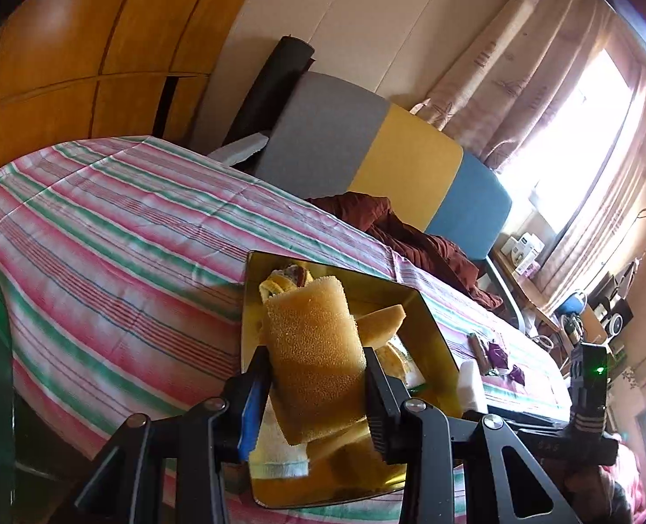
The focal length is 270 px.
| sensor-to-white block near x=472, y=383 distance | 0.20 metres |
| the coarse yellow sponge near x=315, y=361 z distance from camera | 0.10 metres |
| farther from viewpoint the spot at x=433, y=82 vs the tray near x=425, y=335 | The spot at x=433, y=82 |
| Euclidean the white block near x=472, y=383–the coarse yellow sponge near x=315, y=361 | 0.18 metres |
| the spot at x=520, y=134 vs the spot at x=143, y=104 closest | The spot at x=143, y=104 |
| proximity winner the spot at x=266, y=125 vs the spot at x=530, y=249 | The spot at x=266, y=125 |
